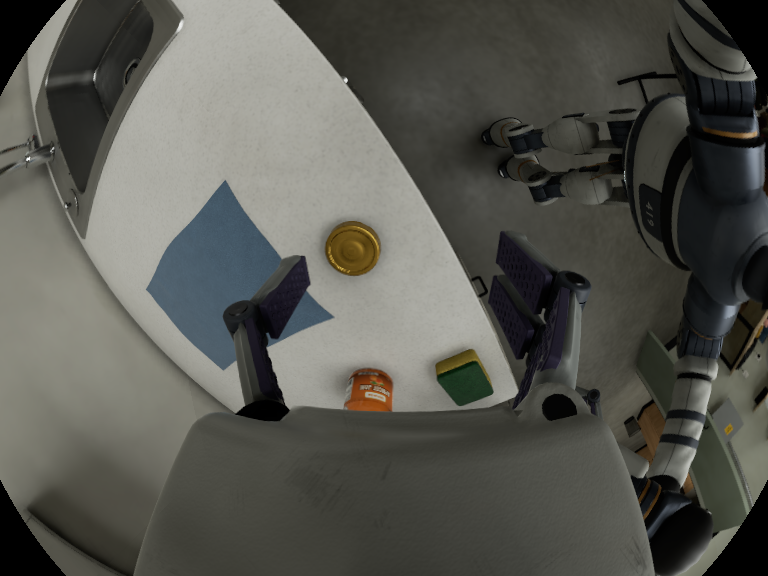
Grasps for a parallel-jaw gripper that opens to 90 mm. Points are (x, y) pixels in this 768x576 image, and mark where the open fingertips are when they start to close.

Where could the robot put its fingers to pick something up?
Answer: [[320, 233], [386, 260]]

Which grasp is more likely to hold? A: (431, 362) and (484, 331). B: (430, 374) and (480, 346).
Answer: B

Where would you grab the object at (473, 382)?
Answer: [[433, 375], [484, 355]]

